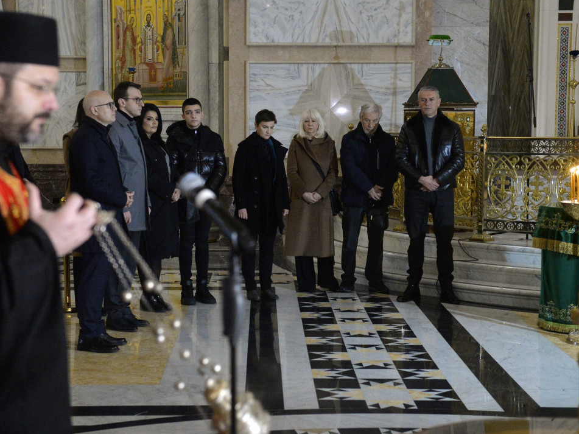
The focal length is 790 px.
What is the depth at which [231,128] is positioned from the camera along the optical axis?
9.85 metres

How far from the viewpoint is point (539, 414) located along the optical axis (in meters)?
4.00

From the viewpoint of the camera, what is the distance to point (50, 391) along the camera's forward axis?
1.68 m

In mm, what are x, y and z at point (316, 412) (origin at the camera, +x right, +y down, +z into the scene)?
(137, 979, 3965)

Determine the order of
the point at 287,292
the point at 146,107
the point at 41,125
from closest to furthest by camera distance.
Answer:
the point at 41,125 → the point at 146,107 → the point at 287,292

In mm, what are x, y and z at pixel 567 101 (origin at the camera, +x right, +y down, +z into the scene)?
(4432, -1834, 12779)

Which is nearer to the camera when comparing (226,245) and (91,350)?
(91,350)

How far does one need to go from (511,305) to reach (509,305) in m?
0.01

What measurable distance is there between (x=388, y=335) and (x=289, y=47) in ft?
16.8

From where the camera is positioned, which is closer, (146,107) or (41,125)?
(41,125)

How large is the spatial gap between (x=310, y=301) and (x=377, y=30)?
4.30m

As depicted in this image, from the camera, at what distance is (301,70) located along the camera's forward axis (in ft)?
32.2

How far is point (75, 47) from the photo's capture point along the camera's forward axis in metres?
10.6

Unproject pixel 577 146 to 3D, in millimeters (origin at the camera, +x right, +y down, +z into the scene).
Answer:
(2595, -636, 7230)

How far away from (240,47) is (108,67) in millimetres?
1969

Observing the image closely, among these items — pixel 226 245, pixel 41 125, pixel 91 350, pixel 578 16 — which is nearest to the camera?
pixel 41 125

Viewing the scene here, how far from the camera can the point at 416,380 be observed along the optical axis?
15.0 ft

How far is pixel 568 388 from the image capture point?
14.5 feet

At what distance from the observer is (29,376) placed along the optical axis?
1.64 metres

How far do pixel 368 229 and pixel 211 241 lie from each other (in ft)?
8.93

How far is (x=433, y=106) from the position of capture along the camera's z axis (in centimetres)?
665

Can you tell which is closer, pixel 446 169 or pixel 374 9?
pixel 446 169

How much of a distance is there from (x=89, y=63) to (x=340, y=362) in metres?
6.91
